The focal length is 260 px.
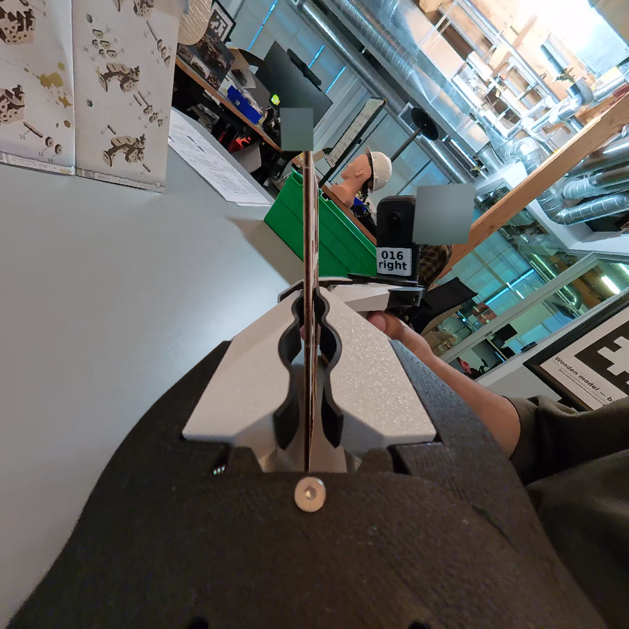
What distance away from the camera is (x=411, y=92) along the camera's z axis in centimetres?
449.4

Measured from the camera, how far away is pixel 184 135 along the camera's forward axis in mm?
505

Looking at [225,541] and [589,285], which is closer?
[225,541]

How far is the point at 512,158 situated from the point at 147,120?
476.5 cm

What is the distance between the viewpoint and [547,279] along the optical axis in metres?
4.676

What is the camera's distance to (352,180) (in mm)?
1690

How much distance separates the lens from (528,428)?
0.351 metres

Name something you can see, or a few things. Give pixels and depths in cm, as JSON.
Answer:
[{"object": "grey table", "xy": [102, 272], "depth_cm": 16.7}, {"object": "green bin", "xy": [340, 238], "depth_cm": 46.0}]

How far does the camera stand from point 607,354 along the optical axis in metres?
0.607

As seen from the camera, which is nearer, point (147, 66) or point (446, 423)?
point (446, 423)

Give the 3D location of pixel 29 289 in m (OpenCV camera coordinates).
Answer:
(-0.141, -0.012, 0.130)

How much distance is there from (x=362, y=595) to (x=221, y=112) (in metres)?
2.913

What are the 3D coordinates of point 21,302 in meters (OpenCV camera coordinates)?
(-0.138, -0.006, 0.124)

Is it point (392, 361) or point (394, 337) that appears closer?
point (392, 361)

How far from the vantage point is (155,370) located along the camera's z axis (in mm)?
148

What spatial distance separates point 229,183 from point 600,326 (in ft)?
2.957

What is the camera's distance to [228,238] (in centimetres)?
33.5

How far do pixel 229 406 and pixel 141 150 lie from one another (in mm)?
294
